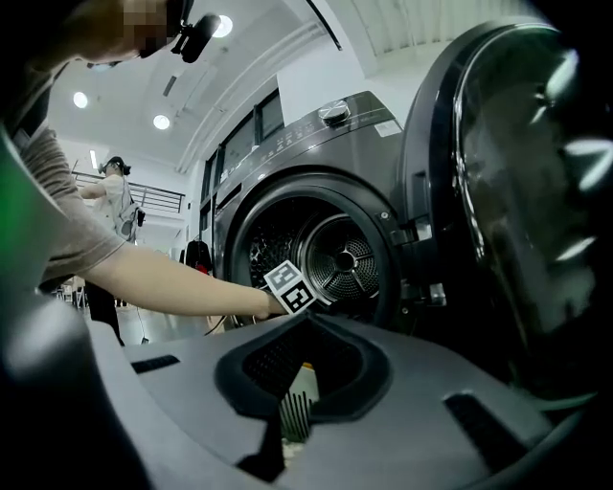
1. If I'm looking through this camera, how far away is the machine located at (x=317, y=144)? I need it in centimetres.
25.2 centimetres
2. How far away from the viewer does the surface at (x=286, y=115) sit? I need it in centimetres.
157.0 centimetres
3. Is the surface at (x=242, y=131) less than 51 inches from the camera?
nope
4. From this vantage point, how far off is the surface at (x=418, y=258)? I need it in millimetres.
129 millimetres
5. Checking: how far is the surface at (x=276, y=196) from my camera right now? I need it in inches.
12.5 inches
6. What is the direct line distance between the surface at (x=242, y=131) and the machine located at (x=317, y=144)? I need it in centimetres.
407.5 centimetres
